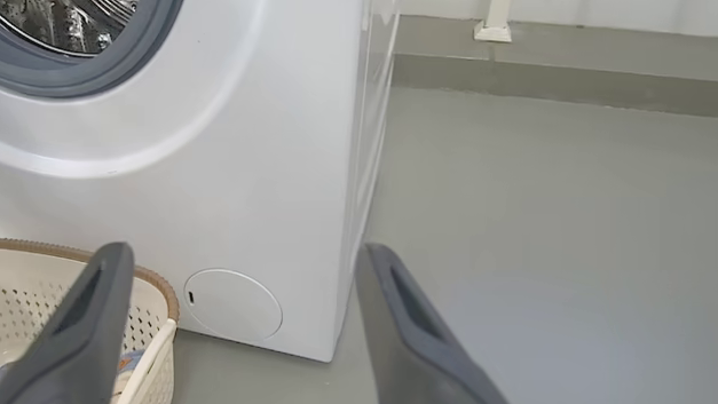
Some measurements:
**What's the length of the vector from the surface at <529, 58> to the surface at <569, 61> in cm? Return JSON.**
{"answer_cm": 6.9}

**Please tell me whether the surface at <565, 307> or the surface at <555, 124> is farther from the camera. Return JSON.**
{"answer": "surface at <555, 124>"}

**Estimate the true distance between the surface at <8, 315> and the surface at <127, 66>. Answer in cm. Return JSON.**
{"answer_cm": 33.8}

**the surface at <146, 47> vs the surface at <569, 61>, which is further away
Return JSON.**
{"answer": "surface at <569, 61>"}

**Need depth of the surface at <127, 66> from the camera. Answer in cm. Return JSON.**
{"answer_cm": 43.4}

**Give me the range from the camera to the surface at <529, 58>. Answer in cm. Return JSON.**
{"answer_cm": 116.6}

